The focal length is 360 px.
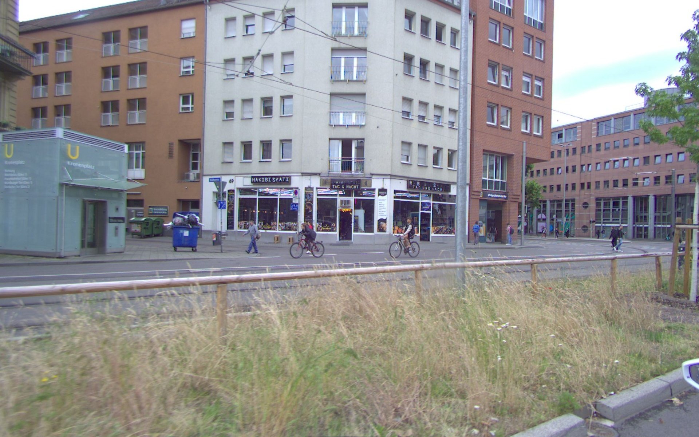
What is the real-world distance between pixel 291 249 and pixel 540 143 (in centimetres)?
2579

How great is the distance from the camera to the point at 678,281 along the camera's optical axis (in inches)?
288

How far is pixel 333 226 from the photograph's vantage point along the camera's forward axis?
80.4ft

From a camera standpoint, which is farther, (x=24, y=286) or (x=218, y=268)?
(x=218, y=268)

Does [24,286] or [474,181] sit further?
[474,181]

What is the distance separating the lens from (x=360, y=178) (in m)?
24.2

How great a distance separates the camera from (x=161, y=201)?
91.7ft

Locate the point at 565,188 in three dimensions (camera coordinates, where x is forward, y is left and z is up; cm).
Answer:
(6708, -3997, 584)

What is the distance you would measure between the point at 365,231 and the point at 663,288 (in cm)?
1753

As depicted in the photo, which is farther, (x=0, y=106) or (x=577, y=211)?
(x=577, y=211)

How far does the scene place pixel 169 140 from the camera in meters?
27.9

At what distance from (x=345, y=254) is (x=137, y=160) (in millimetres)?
22536

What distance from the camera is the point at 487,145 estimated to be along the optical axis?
2898 centimetres

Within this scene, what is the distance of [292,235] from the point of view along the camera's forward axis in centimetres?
2483

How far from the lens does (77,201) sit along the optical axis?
13.5 m

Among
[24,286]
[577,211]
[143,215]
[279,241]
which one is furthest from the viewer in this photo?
[577,211]

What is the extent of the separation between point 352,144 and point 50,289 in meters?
19.6

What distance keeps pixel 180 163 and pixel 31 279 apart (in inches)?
867

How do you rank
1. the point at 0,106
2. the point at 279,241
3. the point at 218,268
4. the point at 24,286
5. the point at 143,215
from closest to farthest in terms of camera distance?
the point at 24,286, the point at 218,268, the point at 0,106, the point at 279,241, the point at 143,215

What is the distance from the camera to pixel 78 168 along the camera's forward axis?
13.6 meters

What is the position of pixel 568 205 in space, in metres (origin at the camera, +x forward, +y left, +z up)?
(66.99, -40.38, 2.72)

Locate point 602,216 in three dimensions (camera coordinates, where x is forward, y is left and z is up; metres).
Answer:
(62.24, -43.44, 0.85)

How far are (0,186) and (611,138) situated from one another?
246ft
